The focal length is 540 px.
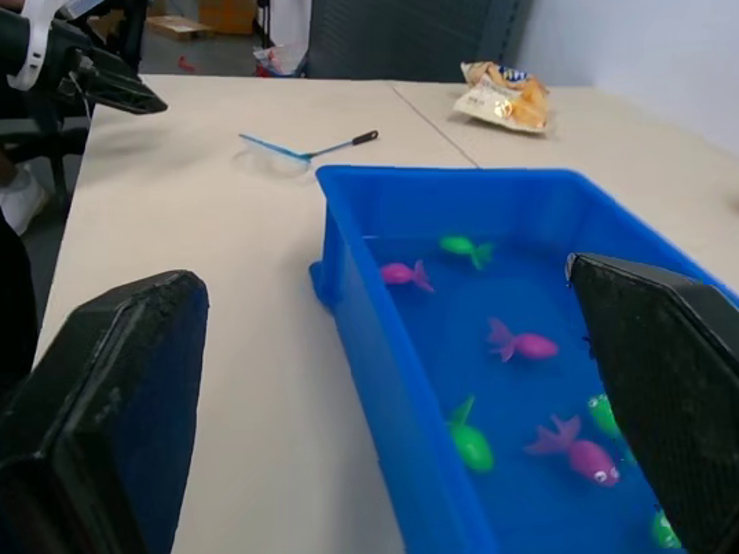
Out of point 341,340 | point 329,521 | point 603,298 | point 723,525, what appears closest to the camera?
point 723,525

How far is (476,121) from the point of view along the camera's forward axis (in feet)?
2.359

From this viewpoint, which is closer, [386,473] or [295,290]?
[386,473]

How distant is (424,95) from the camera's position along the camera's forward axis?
0.783 metres

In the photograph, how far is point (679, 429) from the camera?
0.071 metres

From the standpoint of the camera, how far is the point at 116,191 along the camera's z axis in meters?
0.429

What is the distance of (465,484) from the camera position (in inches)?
6.56

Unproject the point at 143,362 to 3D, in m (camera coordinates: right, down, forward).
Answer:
(-0.027, 0.010, 0.064)

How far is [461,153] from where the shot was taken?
2.009 ft

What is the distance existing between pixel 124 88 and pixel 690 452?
0.503 meters

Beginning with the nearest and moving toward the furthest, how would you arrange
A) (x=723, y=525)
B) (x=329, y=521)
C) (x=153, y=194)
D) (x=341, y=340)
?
(x=723, y=525) < (x=329, y=521) < (x=341, y=340) < (x=153, y=194)

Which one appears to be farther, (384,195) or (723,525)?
(384,195)

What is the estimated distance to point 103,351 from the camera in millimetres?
63

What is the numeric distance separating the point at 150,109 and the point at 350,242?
0.323 meters

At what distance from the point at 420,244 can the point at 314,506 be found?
18.7 centimetres

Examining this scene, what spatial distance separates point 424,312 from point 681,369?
0.271 metres

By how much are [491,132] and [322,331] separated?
0.463 metres

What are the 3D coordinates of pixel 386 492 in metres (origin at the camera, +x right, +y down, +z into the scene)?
(0.007, 0.097, 0.245)

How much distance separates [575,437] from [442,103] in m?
0.590

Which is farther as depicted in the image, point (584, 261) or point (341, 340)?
point (341, 340)

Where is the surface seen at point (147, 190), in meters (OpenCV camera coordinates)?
(-0.185, -0.072, 0.440)

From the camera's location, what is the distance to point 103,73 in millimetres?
442

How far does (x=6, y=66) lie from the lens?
15.69 inches
